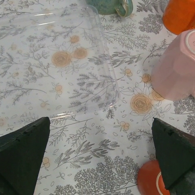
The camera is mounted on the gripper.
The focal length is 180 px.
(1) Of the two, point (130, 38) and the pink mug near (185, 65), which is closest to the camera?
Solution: For point (130, 38) versus the pink mug near (185, 65), closer to the camera is the pink mug near (185, 65).
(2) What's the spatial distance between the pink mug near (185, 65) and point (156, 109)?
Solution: Straight-line distance, the pink mug near (185, 65) to point (156, 109): 4.0 inches.
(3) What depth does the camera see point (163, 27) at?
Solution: The camera is separated from point (163, 27) by 15.4 inches.
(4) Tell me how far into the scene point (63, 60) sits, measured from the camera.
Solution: Along the camera's viewing axis, point (63, 60) is 14.1 inches out.
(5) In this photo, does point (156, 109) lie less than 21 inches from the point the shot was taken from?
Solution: yes
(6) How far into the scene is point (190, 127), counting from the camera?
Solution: The camera is separated from point (190, 127) by 11.9 inches.
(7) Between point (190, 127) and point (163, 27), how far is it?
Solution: Point (163, 27) and point (190, 127) are 9.0 inches apart.
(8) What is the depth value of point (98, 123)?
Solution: Point (98, 123) appears at a camera distance of 12.1 inches.
